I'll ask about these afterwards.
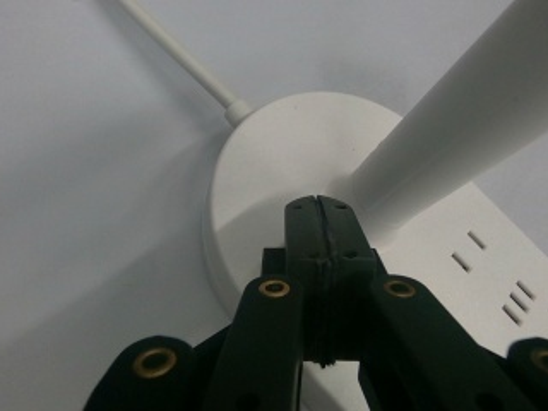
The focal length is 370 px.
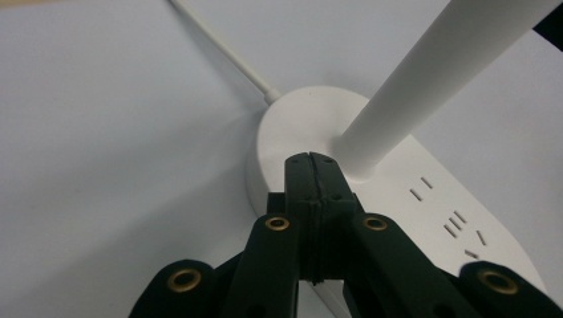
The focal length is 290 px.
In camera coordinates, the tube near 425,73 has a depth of 9.3 cm.
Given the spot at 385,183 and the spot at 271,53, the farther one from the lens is the spot at 271,53.
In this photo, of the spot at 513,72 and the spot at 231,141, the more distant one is the spot at 513,72.
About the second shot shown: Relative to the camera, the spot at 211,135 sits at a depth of 16.7 cm.
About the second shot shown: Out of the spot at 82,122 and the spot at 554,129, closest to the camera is the spot at 82,122.
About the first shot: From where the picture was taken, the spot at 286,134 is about 12.7 cm away.
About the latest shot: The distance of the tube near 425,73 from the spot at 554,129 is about 29.9 cm.
